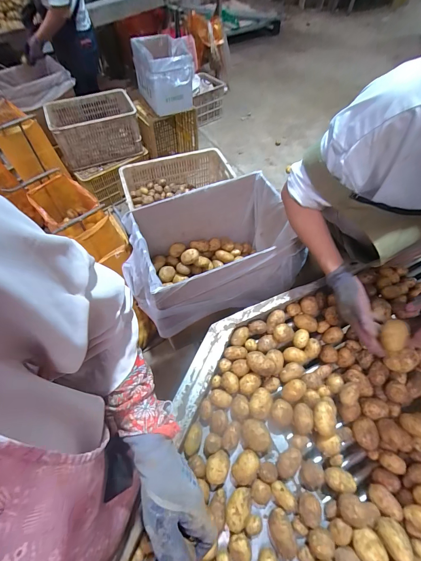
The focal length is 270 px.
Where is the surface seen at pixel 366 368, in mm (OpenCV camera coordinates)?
(341, 193, 587)

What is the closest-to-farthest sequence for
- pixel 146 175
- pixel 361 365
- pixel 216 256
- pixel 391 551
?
pixel 391 551 < pixel 361 365 < pixel 216 256 < pixel 146 175

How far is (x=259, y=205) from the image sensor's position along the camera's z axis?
83.7 cm

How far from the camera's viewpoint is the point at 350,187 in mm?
463

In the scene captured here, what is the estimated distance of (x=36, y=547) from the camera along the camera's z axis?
180 mm

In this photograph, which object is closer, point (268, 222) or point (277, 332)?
point (277, 332)

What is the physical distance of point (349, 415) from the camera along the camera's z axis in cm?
53.5

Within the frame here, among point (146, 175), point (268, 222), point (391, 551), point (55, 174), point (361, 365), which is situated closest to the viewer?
point (391, 551)

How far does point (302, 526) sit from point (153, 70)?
78.81 inches

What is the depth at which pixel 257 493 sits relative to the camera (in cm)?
48.3

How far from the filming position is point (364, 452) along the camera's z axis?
52.8 centimetres

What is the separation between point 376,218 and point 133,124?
66.05 inches

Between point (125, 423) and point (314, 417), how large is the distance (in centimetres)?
36.1

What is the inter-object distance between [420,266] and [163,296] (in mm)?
697

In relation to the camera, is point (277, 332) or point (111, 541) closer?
point (111, 541)

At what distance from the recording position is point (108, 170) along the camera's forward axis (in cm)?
180.1

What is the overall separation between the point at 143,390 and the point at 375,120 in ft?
1.628

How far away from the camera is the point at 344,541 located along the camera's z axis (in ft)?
1.446

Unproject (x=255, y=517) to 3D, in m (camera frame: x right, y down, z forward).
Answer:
(0.079, 0.417, 0.473)

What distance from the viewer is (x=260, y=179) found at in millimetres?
792

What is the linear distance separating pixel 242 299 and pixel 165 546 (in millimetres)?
545

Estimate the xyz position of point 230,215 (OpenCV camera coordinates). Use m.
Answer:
(0.062, -0.200, 0.834)
